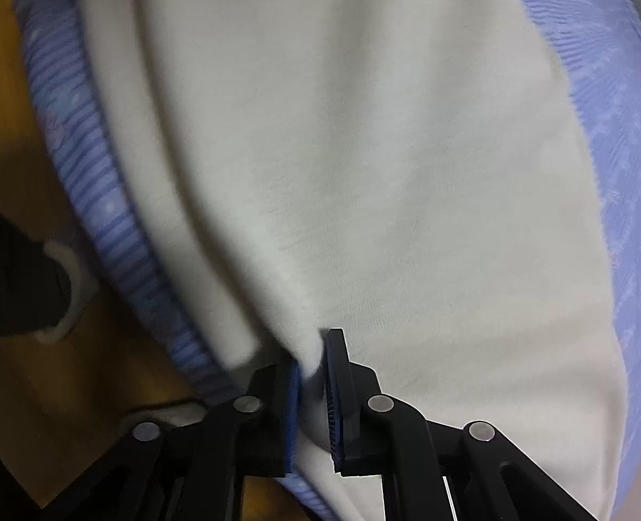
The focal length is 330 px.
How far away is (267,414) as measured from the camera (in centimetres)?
7.5

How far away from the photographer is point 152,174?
0.325 ft

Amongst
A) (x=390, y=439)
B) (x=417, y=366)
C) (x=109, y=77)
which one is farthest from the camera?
(x=417, y=366)

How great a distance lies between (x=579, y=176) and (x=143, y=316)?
25.6 centimetres

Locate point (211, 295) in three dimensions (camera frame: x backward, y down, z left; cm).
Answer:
(-10.5, 1.2, 3.5)

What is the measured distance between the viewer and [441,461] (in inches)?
2.56

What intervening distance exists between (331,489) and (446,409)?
63mm

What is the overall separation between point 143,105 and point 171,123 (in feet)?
0.048

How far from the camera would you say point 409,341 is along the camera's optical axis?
131 millimetres

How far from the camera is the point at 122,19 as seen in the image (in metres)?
0.091

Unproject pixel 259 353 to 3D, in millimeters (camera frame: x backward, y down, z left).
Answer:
(-107, 31, 20)

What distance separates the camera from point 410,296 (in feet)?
0.426

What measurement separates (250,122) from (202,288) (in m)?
0.060

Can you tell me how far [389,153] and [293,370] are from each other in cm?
8.8

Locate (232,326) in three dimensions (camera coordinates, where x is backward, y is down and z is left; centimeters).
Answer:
(-10.6, 2.2, 2.9)

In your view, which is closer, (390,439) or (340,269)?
(390,439)

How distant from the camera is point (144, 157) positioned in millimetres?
98

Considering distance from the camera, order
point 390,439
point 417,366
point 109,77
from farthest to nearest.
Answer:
point 417,366 > point 109,77 > point 390,439

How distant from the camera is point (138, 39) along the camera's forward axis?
0.094m

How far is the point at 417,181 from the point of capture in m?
0.130

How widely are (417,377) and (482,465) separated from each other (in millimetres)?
78

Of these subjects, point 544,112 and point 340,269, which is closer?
point 340,269

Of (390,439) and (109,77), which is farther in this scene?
(109,77)
